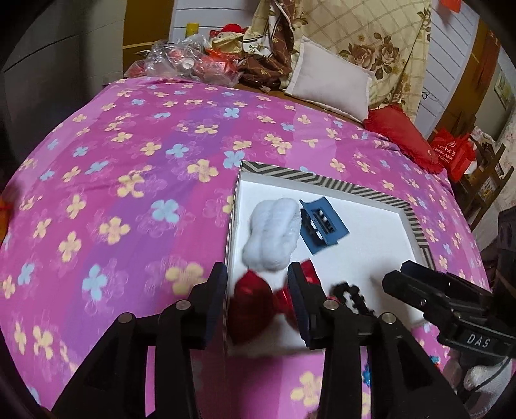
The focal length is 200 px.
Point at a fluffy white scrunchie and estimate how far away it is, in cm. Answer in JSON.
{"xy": [271, 243], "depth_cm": 18.9}
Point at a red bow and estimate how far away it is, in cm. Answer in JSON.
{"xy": [253, 304], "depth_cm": 16.5}
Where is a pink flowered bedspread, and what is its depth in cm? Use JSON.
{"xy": [122, 197], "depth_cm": 22.4}
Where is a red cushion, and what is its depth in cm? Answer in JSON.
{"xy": [389, 121], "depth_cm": 65.6}
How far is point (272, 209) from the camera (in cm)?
22.0
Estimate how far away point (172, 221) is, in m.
0.222
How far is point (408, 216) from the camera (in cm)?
30.4
